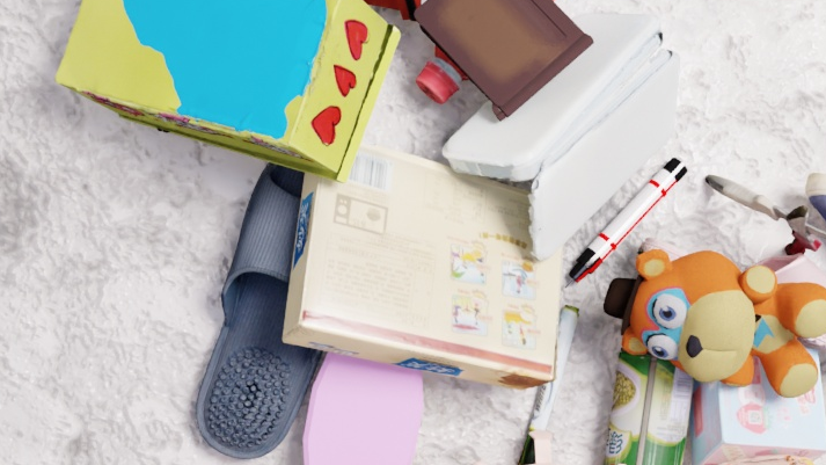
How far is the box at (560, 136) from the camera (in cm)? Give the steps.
Edges: (484, 177), (653, 18)
Actual size across the line of sight ≈ 18.5 cm
Size in the image = √((653 − 484)² + (177 − 18)²) = 232 px
Focal length ≈ 1060 px
Depth = focal length × actual size ÷ size in the image = 1060 × 18.5 ÷ 232 = 84.5 cm
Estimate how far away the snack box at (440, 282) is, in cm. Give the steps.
Edges: (295, 238), (560, 293)
Actual size across the line of sight ≈ 20.9 cm
Size in the image = √((560 − 295)² + (293 − 238)²) = 271 px
Depth = focal length × actual size ÷ size in the image = 1060 × 20.9 ÷ 271 = 81.7 cm
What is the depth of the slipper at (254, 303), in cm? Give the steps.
Edges: (302, 173), (231, 456)
Actual size across the line of sight ≈ 22.9 cm
Size in the image = √((302 − 231)² + (456 − 173)²) = 292 px
Depth = focal length × actual size ÷ size in the image = 1060 × 22.9 ÷ 292 = 83.1 cm
